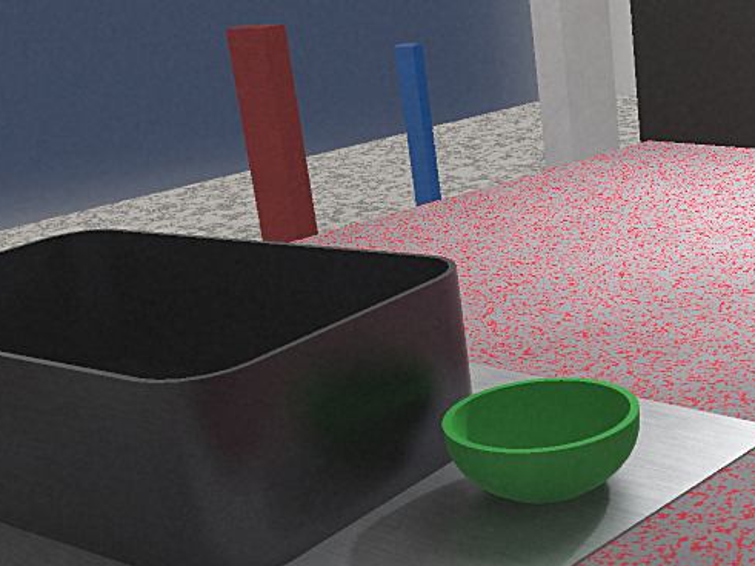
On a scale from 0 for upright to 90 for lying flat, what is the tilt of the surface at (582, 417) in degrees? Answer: around 28°
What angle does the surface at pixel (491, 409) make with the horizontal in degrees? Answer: around 81°
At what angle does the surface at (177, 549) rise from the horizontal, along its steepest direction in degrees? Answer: around 90°
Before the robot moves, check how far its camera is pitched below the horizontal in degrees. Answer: around 15°
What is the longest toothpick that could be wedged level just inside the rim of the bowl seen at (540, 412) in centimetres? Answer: around 7.4 centimeters
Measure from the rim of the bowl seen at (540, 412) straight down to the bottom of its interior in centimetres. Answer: around 2.5 centimeters
